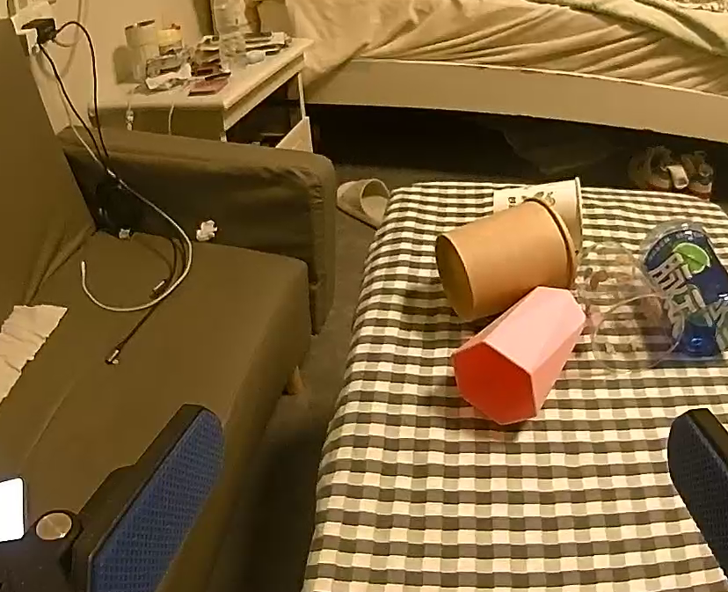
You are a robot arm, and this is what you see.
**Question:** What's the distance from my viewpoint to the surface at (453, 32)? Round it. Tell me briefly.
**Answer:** The camera is 132 cm from the surface at (453, 32).

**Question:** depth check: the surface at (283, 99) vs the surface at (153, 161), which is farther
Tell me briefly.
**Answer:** The surface at (283, 99) is the farther one.

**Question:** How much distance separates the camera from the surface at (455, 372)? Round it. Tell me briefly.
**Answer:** Around 37 cm.

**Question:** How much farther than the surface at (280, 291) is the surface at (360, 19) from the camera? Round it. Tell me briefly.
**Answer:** 54 cm behind.

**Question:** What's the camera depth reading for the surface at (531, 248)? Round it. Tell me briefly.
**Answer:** The depth is 39 cm.

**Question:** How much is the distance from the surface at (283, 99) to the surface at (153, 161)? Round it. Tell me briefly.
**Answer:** Roughly 64 cm.

